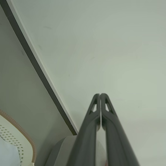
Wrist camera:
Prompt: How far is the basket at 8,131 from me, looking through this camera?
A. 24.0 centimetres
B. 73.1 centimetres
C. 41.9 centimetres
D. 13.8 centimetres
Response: C

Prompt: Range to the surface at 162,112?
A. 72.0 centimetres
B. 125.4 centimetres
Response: A

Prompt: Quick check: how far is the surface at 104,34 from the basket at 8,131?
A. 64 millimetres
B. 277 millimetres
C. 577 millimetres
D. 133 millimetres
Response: C

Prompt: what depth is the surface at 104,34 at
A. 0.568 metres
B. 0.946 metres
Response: A

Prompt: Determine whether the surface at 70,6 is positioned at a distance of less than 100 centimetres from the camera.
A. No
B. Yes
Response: B

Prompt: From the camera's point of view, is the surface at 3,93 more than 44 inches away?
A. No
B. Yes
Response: A

